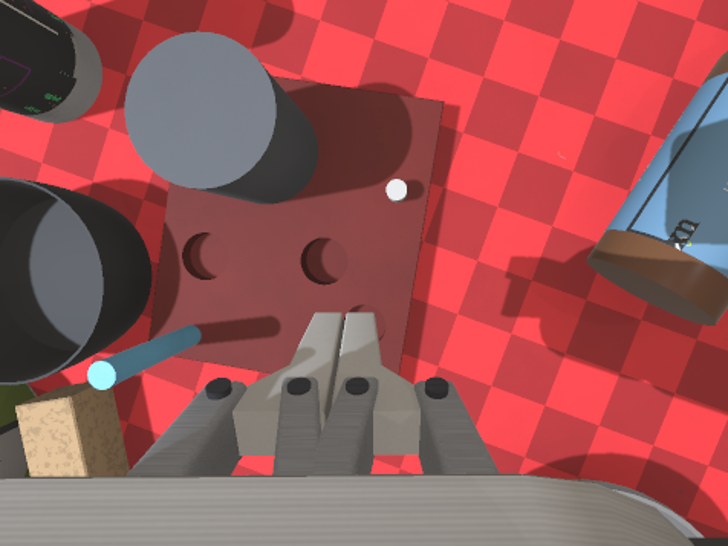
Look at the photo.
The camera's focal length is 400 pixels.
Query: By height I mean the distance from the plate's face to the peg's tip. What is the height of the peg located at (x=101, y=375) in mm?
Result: 60 mm
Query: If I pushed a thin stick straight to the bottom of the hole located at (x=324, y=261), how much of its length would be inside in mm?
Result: 12 mm
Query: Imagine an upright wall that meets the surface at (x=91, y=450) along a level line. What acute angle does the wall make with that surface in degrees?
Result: 1°
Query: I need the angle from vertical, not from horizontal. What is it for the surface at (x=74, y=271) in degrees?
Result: 90°
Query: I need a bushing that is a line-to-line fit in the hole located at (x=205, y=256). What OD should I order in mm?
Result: 24 mm
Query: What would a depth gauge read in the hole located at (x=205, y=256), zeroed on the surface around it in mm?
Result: 8 mm
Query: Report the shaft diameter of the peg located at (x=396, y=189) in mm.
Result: 10 mm
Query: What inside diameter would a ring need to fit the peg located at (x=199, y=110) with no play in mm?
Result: 52 mm
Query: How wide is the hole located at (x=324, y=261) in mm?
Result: 24 mm
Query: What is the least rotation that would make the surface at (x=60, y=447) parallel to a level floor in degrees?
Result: 0°
